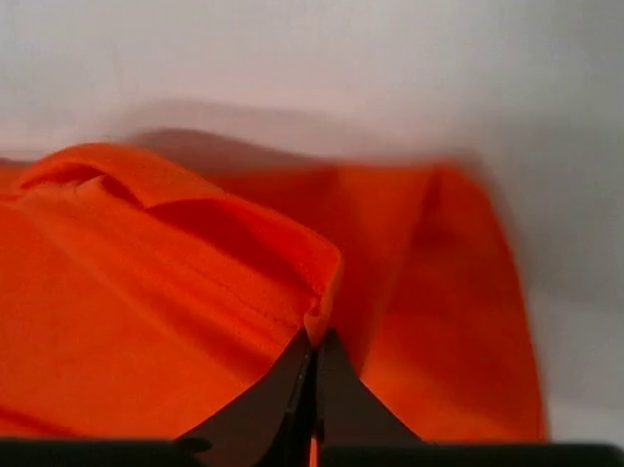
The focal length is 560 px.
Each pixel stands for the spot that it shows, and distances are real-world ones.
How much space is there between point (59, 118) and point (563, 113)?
0.636ft

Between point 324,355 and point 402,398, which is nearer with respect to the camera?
point 324,355

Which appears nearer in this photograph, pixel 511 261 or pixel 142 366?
pixel 511 261

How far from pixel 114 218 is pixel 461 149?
12.3 centimetres

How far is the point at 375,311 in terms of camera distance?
6.26 inches

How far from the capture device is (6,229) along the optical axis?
0.836ft

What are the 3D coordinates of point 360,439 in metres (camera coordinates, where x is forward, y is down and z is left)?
(0.076, 0.029, -0.007)

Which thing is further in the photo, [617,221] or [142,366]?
[142,366]

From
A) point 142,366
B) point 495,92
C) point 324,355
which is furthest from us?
point 142,366

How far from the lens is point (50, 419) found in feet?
0.92

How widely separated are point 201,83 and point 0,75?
0.323 feet

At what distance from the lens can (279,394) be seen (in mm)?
95

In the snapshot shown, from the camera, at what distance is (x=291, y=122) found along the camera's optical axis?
19.5cm

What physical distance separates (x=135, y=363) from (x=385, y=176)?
0.475ft

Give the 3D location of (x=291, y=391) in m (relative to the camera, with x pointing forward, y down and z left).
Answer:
(0.097, 0.028, 0.003)

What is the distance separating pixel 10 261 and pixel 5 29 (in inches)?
3.89

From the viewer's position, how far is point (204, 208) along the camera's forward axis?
0.19m

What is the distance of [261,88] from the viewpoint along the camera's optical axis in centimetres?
19.3

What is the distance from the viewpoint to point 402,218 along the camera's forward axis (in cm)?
17.0

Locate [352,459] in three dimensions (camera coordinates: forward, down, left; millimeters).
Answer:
(32, 13, -2)

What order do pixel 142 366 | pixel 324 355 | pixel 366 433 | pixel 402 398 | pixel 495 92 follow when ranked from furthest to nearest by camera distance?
pixel 142 366
pixel 402 398
pixel 495 92
pixel 324 355
pixel 366 433

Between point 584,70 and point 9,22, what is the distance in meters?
0.20

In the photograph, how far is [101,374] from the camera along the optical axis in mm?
259
